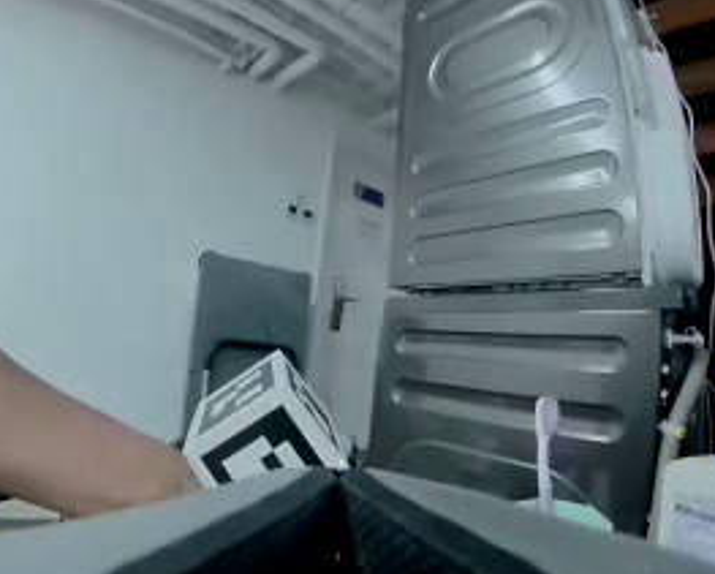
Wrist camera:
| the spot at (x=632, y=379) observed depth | 48.8 centimetres |
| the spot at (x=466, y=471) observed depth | 64.9 centimetres |
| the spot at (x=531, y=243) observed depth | 62.3 centimetres |
